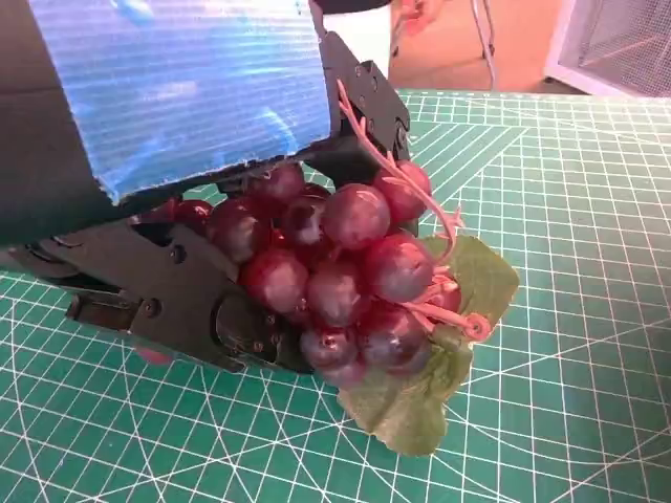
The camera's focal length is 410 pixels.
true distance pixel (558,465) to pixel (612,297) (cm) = 7.1
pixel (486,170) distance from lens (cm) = 21.2
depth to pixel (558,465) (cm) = 11.5
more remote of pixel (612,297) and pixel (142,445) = pixel (612,297)
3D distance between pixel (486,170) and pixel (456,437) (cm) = 14.0
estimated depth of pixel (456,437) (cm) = 12.2
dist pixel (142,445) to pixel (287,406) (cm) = 4.7
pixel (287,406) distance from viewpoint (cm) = 13.3
